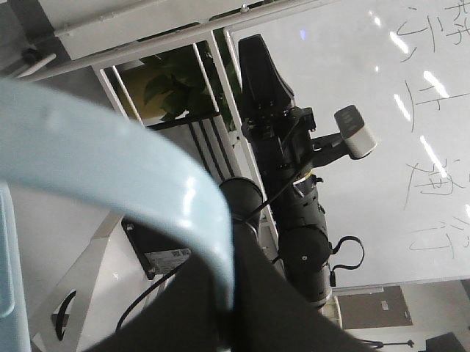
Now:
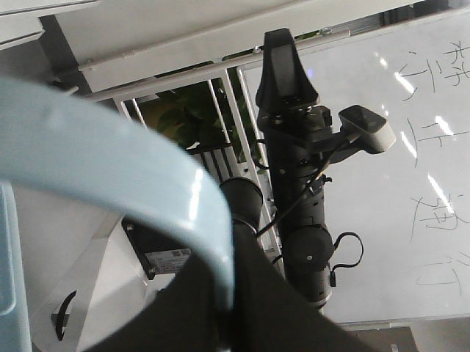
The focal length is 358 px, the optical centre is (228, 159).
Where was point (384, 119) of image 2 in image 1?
moved
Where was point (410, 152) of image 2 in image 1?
[406, 117]
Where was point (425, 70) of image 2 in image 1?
[425, 27]
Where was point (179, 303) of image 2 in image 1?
on the gripper
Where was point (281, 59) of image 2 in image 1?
moved
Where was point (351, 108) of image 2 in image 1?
moved
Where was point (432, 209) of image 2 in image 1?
[428, 175]
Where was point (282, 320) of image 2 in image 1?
on the gripper
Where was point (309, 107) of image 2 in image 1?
moved
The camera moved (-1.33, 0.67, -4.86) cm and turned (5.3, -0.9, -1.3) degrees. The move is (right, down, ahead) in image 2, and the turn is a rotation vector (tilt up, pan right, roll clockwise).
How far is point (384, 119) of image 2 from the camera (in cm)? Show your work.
Same point in image 1: it moved, so can't triangulate
Estimated depth ~ 36.5 cm
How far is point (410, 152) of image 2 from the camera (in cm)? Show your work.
Same point in image 1: (406, 117)
Lens distortion: small
Corrected for the turn = (406, 117) rotated by (-5.3, 0.9, 1.3) degrees = (413, 154)
Parallax in x = 413 - 410 = 3 px, too small to triangulate
Estimated depth ~ 116.3 cm
